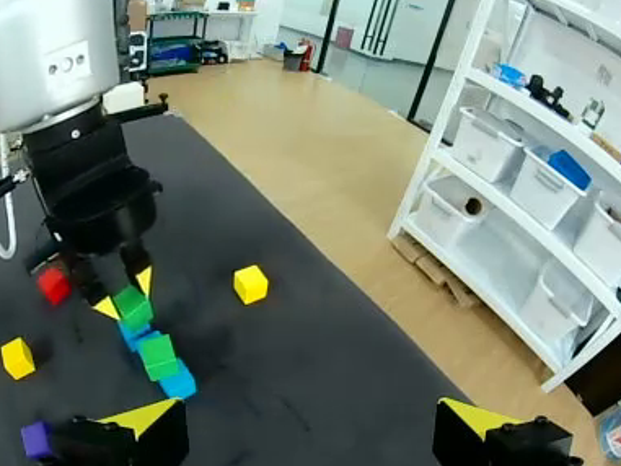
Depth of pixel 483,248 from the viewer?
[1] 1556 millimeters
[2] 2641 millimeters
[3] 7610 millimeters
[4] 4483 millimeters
[1] 1556 millimeters
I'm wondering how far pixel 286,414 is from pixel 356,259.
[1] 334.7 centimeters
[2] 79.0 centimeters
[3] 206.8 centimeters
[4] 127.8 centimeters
[4] 127.8 centimeters
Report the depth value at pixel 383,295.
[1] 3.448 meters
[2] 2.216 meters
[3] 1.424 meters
[3] 1.424 meters
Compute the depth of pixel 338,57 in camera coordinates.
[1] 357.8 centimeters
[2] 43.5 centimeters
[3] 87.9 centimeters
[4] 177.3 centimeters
[1] 357.8 centimeters
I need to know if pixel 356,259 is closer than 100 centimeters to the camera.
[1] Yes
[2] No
[2] No
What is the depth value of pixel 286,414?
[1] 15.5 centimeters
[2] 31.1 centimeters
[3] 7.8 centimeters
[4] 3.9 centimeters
[2] 31.1 centimeters
